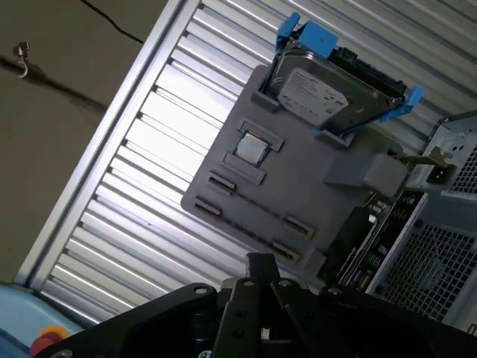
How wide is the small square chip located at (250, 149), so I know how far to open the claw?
About 3.4cm, judging by the image.
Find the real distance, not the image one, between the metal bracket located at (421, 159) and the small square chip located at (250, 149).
It comes to 18.0cm.
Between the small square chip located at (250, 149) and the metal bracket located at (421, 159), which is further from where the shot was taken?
The small square chip, I'd say.
